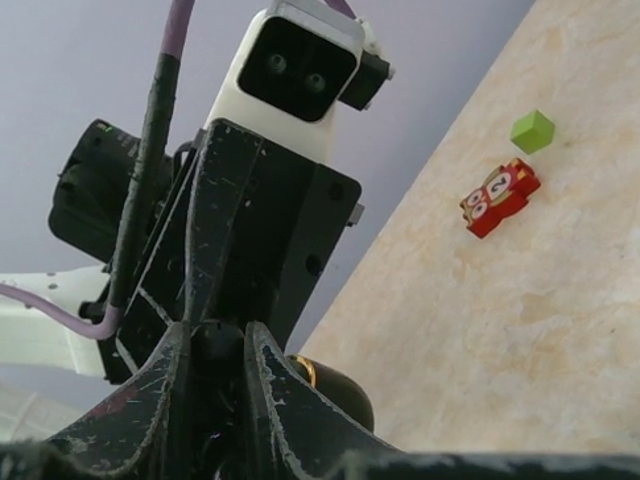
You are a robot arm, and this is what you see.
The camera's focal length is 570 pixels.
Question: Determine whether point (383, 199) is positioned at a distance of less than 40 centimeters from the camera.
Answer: No

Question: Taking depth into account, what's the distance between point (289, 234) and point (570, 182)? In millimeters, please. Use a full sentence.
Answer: Measured in 3D, the distance from point (289, 234) to point (570, 182) is 352 millimeters.

